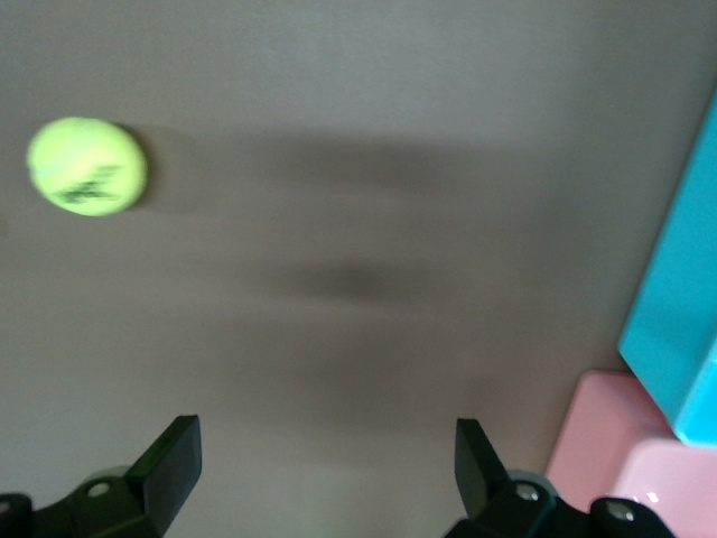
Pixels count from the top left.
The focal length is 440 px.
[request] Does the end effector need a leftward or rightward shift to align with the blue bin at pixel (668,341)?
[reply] right
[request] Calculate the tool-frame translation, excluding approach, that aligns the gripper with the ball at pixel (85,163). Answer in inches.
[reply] left 6.9 in; up 4.6 in
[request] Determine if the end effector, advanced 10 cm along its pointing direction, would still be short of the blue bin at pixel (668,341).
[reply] yes
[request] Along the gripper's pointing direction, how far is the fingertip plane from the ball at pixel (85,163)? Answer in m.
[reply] 0.143 m
